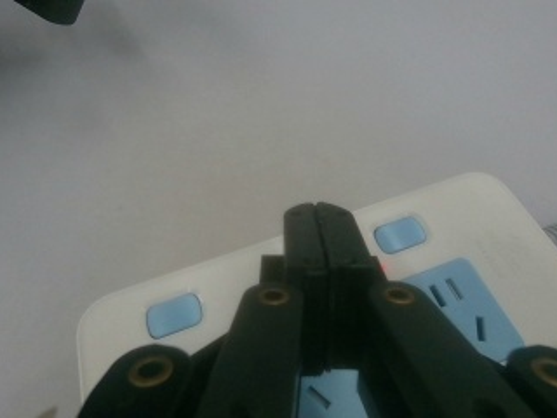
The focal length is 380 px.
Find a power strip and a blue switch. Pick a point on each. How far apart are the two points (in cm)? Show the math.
Power strip: at (455, 237), depth ≈ 13.7 cm
Blue switch: at (401, 234), depth ≈ 13.8 cm
Gap across the image ≈ 1.9 cm
Depth gap = 13.8 − 13.7 = 0.1 cm
Total distance = √(gap across the image² + depth gap²) = √(1.9² + 0.1²) = 1.9 cm
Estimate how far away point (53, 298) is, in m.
0.16
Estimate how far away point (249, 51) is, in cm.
24.1
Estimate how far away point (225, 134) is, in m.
0.20
